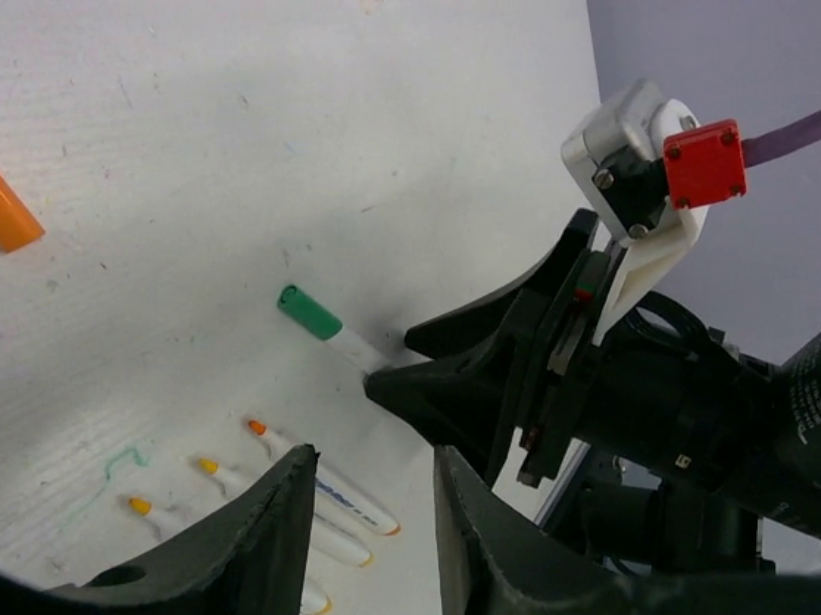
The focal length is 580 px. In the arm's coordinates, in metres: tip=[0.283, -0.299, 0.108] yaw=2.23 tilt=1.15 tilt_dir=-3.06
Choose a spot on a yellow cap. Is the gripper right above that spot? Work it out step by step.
Yellow cap: at (141, 506)
Going straight down, the gripper lands at: (176, 428)
Error right in the image ≈ -0.015 m
Error up in the image ≈ -0.025 m
Image right, in the arm's axes = (cos(yaw), sin(yaw)) = (cos(2.23), sin(2.23)) = (-0.612, 0.790)
Image up, in the arm's axes = (-sin(yaw), cos(yaw)) = (-0.790, -0.612)
Move = error right × image right + error up × image up = -0.015 × (-0.612, 0.790) + (-0.025) × (-0.790, -0.612) = (0.029, 0.003) m
Goal = tip + move = (0.283, -0.299) + (0.029, 0.003) = (0.312, -0.296) m
Length of the move = √(0.029² + 0.003²) = 0.029 m
Lined up (within 0.02 m)? 0.029 ≥ 0.02, so no
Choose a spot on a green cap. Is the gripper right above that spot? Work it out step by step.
Green cap: at (295, 302)
Going straight down, the gripper lands at: (176, 428)
Error right in the image ≈ 0.053 m
Error up in the image ≈ 0.052 m
Image right, in the arm's axes = (cos(yaw), sin(yaw)) = (cos(2.23), sin(2.23)) = (-0.612, 0.790)
Image up, in the arm's axes = (-sin(yaw), cos(yaw)) = (-0.790, -0.612)
Move = error right × image right + error up × image up = 0.053 × (-0.612, 0.790) + 0.052 × (-0.790, -0.612) = (-0.074, 0.010) m
Goal = tip + move = (0.283, -0.299) + (-0.074, 0.010) = (0.209, -0.289) m
Length of the move = √((-0.074)² + 0.010²) = 0.075 m
Lined up (within 0.02 m)? 0.075 ≥ 0.02, so no
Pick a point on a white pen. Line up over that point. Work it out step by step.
White pen: at (334, 486)
Going straight down, the gripper lands at: (176, 428)
Error right in the image ≈ 0.082 m
Error up in the image ≈ -0.033 m
Image right, in the arm's axes = (cos(yaw), sin(yaw)) = (cos(2.23), sin(2.23)) = (-0.612, 0.790)
Image up, in the arm's axes = (-sin(yaw), cos(yaw)) = (-0.790, -0.612)
Move = error right × image right + error up × image up = 0.082 × (-0.612, 0.790) + (-0.033) × (-0.790, -0.612) = (-0.024, 0.085) m
Goal = tip + move = (0.283, -0.299) + (-0.024, 0.085) = (0.259, -0.214) m
Length of the move = √((-0.024)² + 0.085²) = 0.088 m
Lined up to begin with (within 0.02 m)? 0.088 ≥ 0.02, so no
